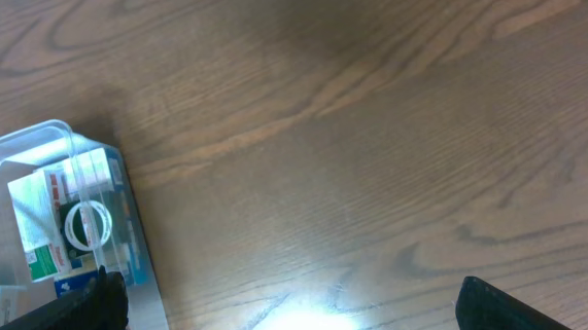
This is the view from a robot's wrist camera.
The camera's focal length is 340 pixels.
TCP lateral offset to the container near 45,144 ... 27.9 centimeters left
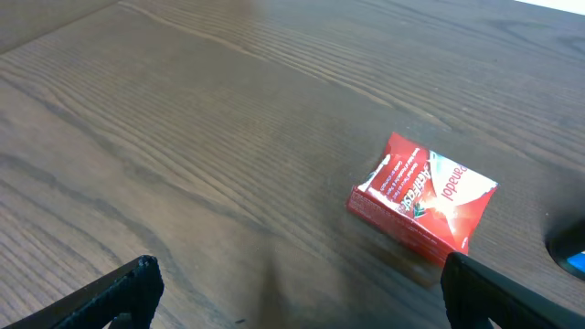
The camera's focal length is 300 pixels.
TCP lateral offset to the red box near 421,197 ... 8.8 centimeters right
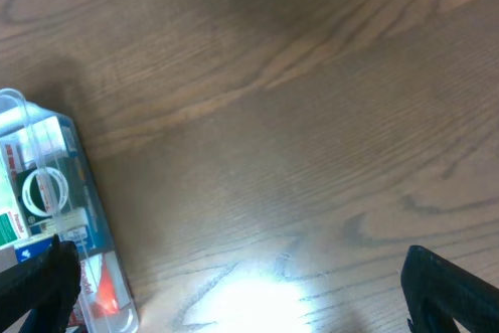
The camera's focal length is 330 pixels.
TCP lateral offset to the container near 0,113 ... 27.5 centimeters left
